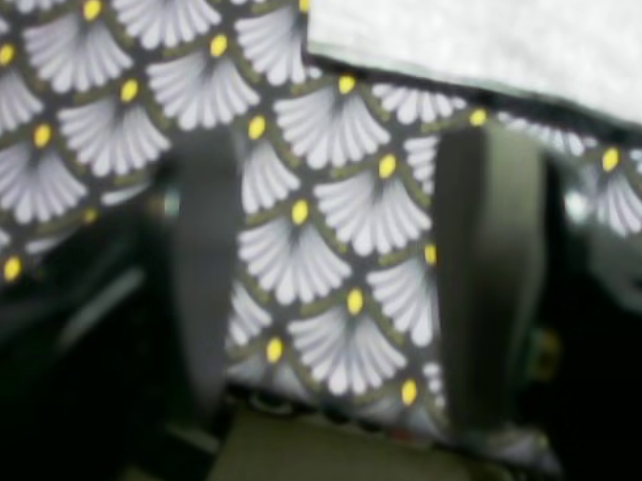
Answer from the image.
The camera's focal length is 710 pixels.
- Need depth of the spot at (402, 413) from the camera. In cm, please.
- Around 20.0 cm.
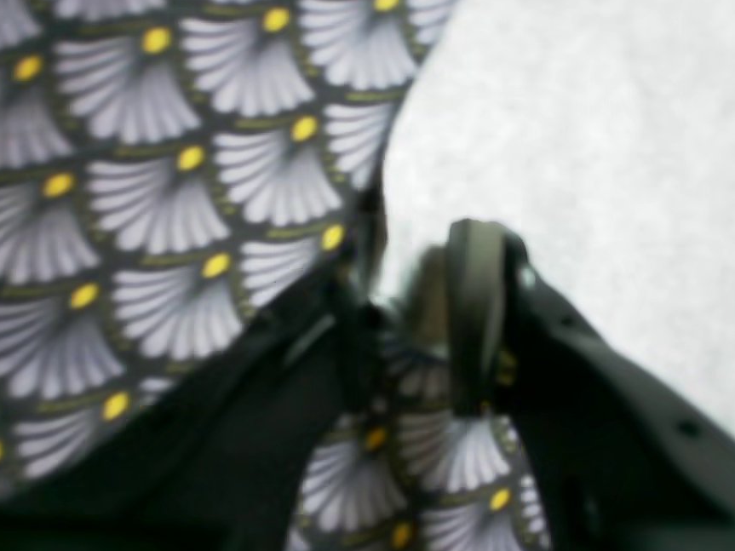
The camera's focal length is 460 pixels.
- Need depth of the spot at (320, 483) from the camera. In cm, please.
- Around 11.4 cm.
